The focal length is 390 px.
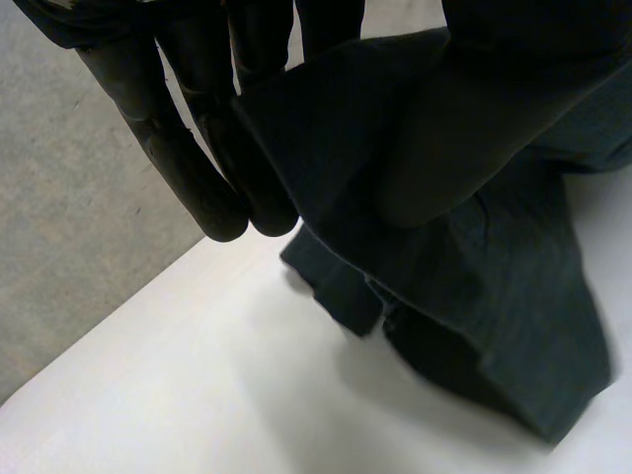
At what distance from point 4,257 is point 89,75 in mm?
271

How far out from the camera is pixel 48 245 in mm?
543

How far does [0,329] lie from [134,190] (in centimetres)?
26.9

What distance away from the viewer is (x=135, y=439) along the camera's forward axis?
0.40 metres

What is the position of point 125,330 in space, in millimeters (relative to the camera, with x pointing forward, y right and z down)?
(559, -277, 131)

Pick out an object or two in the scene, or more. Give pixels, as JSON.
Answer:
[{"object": "cloth", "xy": [473, 287]}]

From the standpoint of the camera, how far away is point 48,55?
1.585ft

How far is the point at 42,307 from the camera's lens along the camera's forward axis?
0.56 metres

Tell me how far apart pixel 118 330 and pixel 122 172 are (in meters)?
0.23

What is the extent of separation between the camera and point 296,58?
25.65 inches

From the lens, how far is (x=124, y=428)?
1.358 ft

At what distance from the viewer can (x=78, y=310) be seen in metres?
0.59

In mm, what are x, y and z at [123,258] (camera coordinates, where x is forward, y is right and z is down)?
(602, -301, 28)

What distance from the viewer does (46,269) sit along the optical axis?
1.809ft

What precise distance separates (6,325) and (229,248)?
329 millimetres
